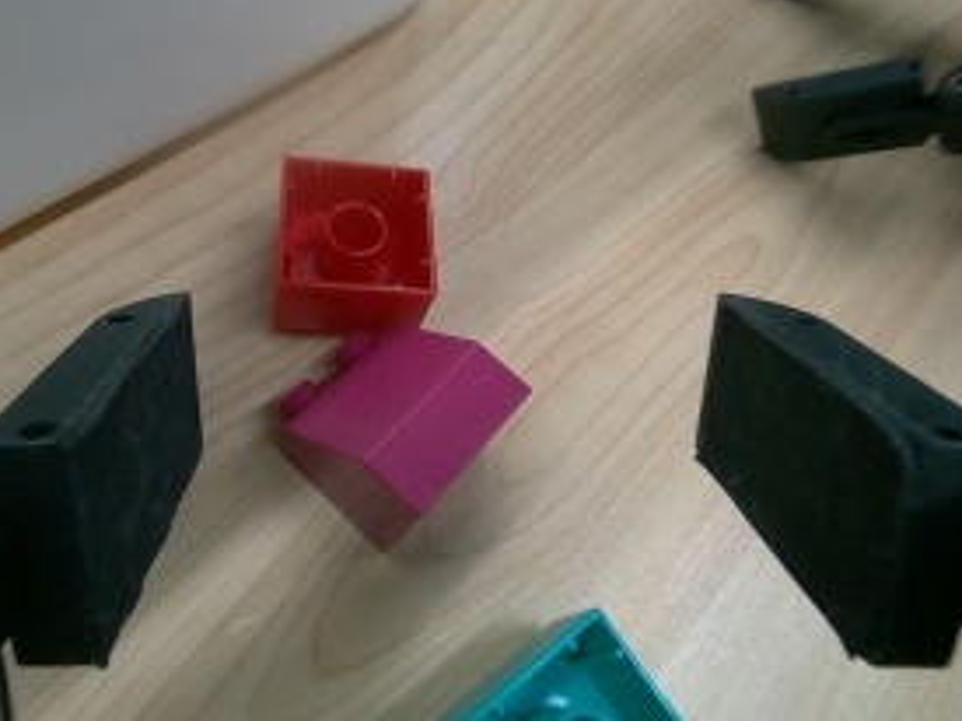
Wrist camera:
| true width of the magenta block at column 390, row 428 | 0.040 m |
| the magenta block at column 390, row 428 camera distance | 0.126 m |
